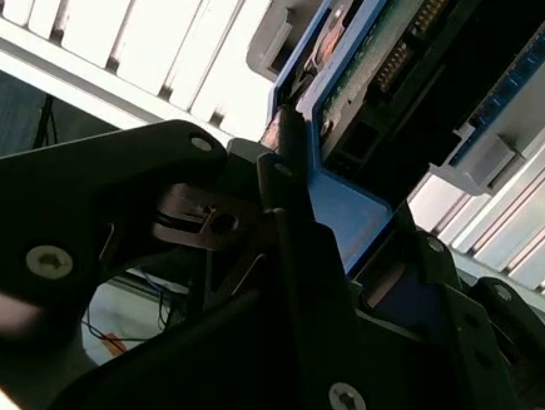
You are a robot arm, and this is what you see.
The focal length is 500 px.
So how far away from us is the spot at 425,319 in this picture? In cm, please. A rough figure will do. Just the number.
10
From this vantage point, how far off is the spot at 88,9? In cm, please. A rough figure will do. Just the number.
33
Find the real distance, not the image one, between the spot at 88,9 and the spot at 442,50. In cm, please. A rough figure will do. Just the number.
28
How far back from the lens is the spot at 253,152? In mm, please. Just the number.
126
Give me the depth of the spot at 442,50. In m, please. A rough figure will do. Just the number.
0.11
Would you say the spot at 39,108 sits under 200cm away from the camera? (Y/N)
Y
